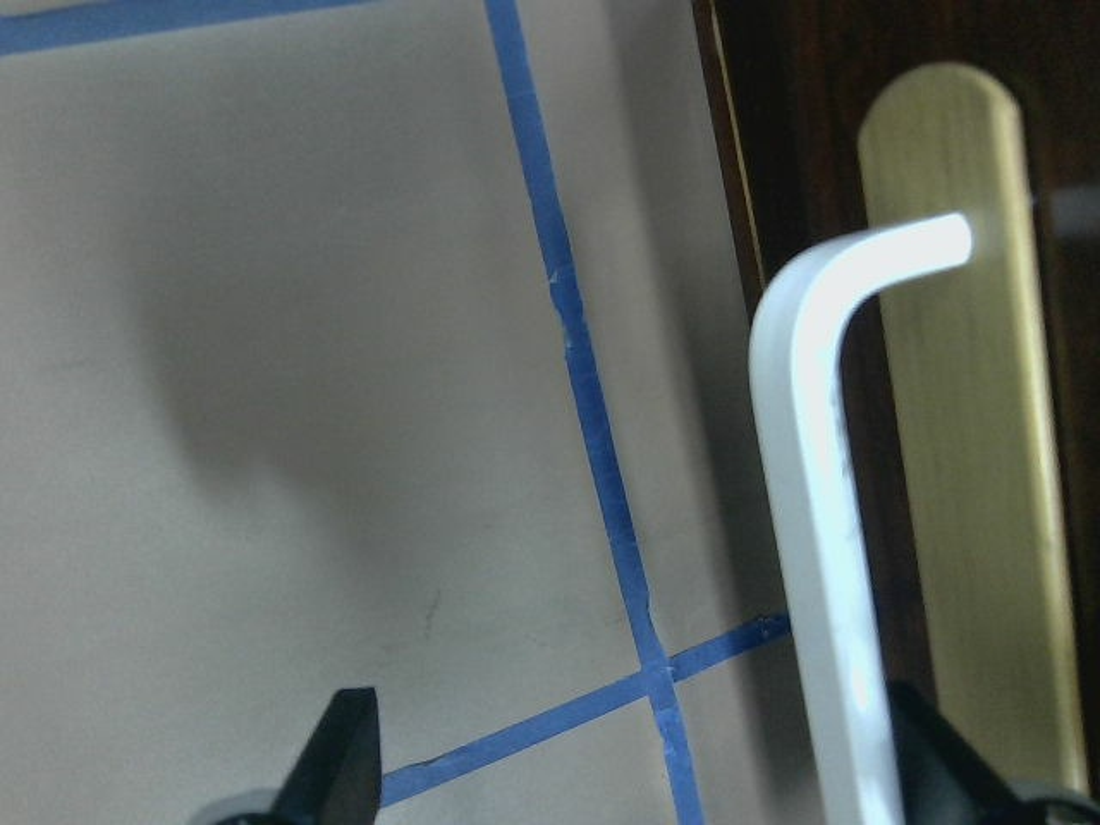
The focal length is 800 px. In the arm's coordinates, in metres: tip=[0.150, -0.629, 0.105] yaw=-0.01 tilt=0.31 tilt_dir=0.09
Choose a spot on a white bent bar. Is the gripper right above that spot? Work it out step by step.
White bent bar: at (812, 299)
Spot straight below the gripper: (491, 563)
Error right in the image ≈ 0.032 m
Error up in the image ≈ 0.078 m
Image right, in the arm's axes = (cos(yaw), sin(yaw)) = (cos(-0.01), sin(-0.01)) = (1.000, -0.010)
Image up, in the arm's axes = (-sin(yaw), cos(yaw)) = (0.010, 1.000)
Move = error right · image right + error up · image up = 0.032 · (1.000, -0.010) + 0.078 · (0.010, 1.000) = (0.033, 0.078) m
Target = tip + move = (0.150, -0.629) + (0.033, 0.078) = (0.183, -0.551) m
Distance to move = √(0.033² + 0.078²) = 0.085 m
Lined up (within 0.02 m)? 0.085 ≥ 0.02, so no
